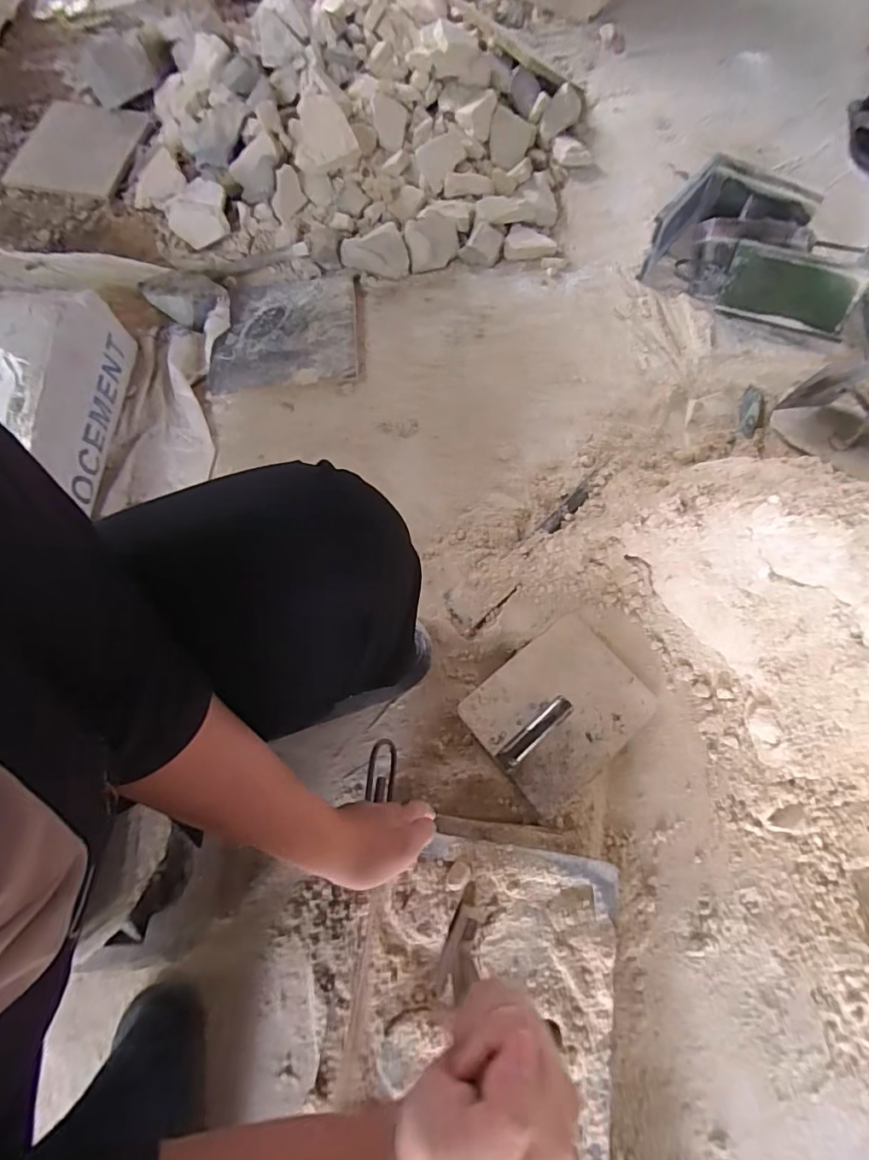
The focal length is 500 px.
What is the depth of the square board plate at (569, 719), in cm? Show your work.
Endpoints: (501, 769), (618, 658)
Physical size ~ 19.5 cm
Size in the image = sqrt((618 - 501)**2 + (769 - 658)**2) = 161 px
Distance from the camera = focal length * physical size / size in the image = 500 * 19.5 / 161 = 60.6 cm
